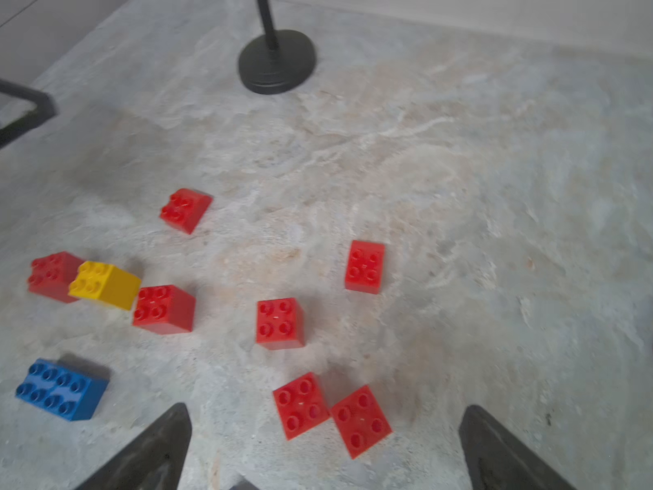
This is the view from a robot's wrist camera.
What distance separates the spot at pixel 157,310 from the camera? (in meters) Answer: Approx. 0.232 meters
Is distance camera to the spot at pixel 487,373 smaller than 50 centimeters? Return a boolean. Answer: True
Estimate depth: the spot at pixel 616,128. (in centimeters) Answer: Approx. 30.5 centimeters
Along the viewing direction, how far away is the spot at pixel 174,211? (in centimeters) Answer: Approx. 30.1 centimeters
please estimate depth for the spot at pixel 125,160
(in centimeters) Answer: Approx. 37.3 centimeters
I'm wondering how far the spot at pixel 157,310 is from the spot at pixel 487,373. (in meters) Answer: Approx. 0.277 meters
